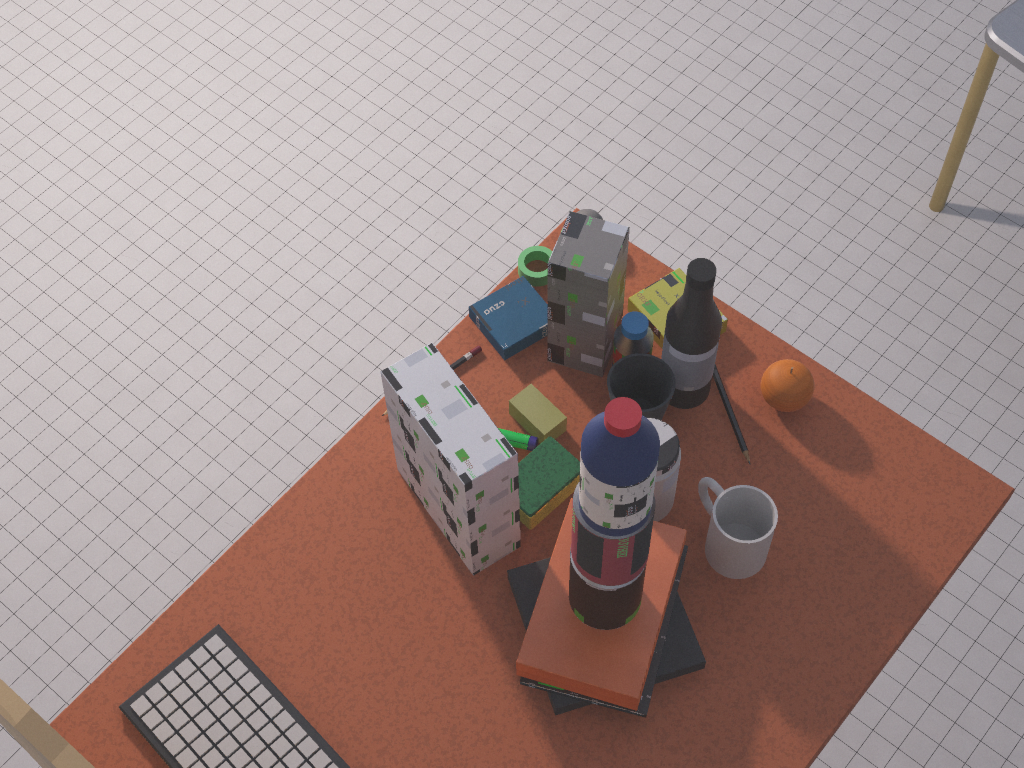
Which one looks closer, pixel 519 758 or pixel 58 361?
pixel 519 758

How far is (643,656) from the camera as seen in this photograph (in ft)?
4.911

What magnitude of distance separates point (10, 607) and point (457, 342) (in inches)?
42.83

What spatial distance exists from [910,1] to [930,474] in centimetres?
173.6

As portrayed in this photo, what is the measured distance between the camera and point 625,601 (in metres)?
1.456

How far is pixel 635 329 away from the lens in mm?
1669

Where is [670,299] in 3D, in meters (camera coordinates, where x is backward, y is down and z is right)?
(-1.769, -0.100, 0.187)

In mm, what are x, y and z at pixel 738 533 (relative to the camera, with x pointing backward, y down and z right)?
(-1634, 163, 247)

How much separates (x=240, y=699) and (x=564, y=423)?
0.464m

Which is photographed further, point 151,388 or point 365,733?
point 151,388

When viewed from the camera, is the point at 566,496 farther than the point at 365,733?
Yes

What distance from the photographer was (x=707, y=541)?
1.603 metres

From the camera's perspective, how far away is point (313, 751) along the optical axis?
4.932 ft

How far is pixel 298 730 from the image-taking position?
4.970 ft

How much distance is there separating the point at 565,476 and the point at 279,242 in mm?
1335

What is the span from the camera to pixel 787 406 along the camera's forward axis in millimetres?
1685

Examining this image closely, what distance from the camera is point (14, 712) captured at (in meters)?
1.237
